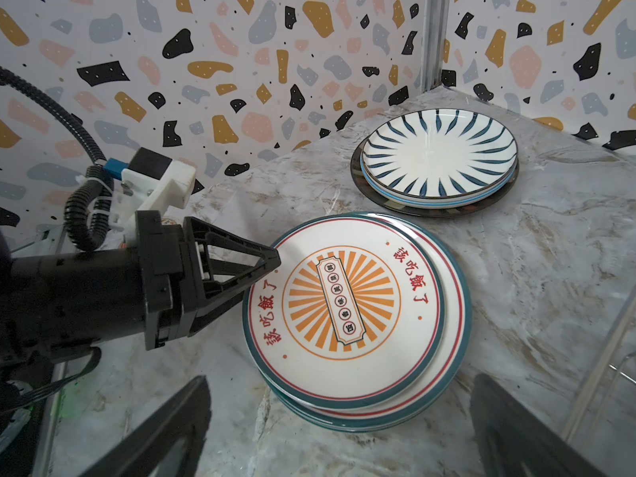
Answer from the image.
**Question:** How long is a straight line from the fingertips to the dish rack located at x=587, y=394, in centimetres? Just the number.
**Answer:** 22.8

